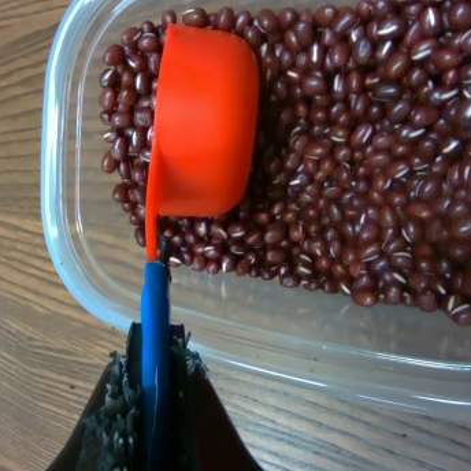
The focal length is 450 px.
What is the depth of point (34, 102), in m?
0.26
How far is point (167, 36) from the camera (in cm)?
13.8
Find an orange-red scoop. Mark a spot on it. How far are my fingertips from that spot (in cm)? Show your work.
Where the fingertips would meet: at (169, 386), depth ≈ 9.5 cm
Orange-red scoop: at (208, 75), depth ≈ 13.2 cm
Ahead = object depth - fingertip depth = 13.2 - 9.5 = 3.7 cm
Right of the fingertips ≈ 1.2 cm
Down from the fingertips ≈ -7.8 cm
Distance = sqrt(ahead^2 + right^2 + down^2) = sqrt(3.7^2 + 1.2^2 + (-7.8)^2) = 8.7 cm
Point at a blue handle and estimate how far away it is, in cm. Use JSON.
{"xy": [156, 278], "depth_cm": 9.3}
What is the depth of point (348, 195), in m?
0.15
